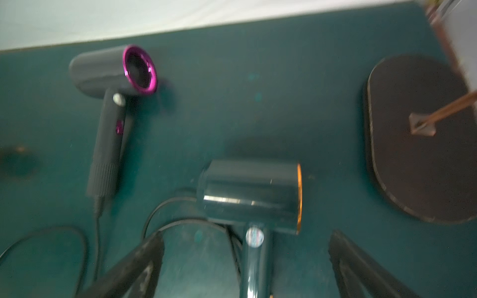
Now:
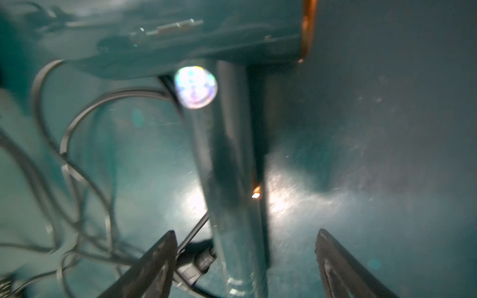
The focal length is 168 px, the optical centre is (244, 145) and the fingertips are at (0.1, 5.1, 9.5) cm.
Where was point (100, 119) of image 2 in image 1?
[172, 231]
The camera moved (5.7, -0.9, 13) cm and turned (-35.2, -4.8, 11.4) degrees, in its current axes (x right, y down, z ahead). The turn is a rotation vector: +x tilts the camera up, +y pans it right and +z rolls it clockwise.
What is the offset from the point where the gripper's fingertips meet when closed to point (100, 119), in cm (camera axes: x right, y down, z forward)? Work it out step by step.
Match in image 1: (172, 231)
Lens distortion: small
With the camera's turn undone = (172, 231) rotated by (35.2, 4.8, -11.4) degrees = (202, 130)
Shift in x = 202 - 100 = 102 px
Pixels from centre = 202 - 244 = -42 px
Depth = (focal length * move right - pixels from centre * move ahead) / shift = (168 * 5.7 - (-42) * 13) / 102 = (957.6 - (-546)) / 102 = 1503.6 / 102 = 14.7 cm
Right of the camera ≈ -12.6 cm
Down from the camera ≈ -2.1 cm
Offset = (right, down, depth) - fingertips = (-12.6, -2.1, 14.7) - (0.1, 5.1, 9.5) = (-12.7, -7.2, 5.2) cm
Would closing now pinch that exact spot? no
